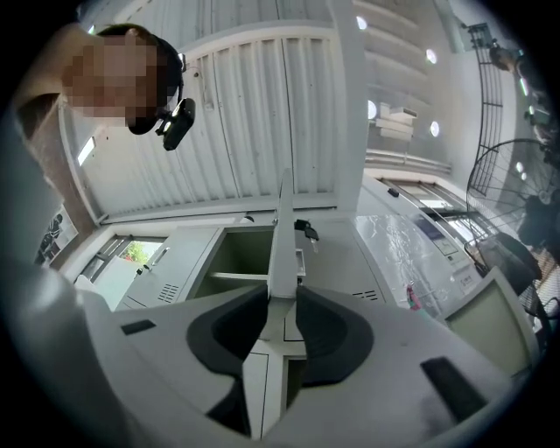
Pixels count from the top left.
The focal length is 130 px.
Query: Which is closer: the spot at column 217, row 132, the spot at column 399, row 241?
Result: The spot at column 399, row 241 is nearer.
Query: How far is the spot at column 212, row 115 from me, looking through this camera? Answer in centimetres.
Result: Maybe 113.0cm.
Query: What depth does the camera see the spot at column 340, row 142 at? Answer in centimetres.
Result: 116.6cm from the camera.
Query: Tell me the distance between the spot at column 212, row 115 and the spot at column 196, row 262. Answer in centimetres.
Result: About 155.8cm, straight-line.
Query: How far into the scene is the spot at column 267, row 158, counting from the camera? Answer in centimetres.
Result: It's 143.1cm away.
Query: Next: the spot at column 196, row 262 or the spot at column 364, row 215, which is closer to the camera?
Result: The spot at column 196, row 262 is in front.
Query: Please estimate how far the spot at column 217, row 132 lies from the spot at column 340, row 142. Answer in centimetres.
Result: I get 134.2cm.
